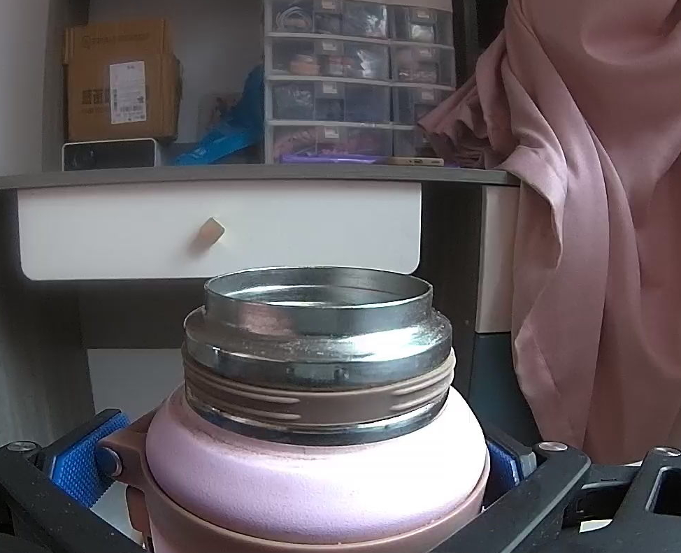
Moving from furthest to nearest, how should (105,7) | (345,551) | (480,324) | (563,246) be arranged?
1. (105,7)
2. (480,324)
3. (563,246)
4. (345,551)

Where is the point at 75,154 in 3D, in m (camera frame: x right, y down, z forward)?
(-0.577, -0.275, 1.035)

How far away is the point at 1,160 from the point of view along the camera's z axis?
1164 millimetres

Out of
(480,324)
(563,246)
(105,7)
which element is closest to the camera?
(563,246)

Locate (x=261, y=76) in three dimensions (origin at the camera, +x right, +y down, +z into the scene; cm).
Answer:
(-15.2, -40.2, 99.6)

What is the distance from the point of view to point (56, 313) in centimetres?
105.0

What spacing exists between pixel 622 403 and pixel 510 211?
1.263 feet

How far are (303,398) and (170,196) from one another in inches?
25.22

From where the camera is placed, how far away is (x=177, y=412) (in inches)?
4.04

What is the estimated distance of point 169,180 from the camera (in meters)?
0.669

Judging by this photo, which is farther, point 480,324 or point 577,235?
point 480,324

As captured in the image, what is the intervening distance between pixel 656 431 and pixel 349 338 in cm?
94.5

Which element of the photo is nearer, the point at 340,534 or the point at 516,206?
the point at 340,534

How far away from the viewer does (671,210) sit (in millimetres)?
757

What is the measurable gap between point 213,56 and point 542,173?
0.844 m

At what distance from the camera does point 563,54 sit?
81.1 cm

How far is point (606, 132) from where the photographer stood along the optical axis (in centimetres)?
78.1

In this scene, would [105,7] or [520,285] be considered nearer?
[520,285]

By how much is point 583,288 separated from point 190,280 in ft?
1.902

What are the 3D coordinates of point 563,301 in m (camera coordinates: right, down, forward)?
(0.337, 0.035, 0.743)

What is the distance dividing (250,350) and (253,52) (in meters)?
1.251

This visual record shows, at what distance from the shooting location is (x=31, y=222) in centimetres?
65.3

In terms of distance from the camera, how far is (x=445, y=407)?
0.347 feet
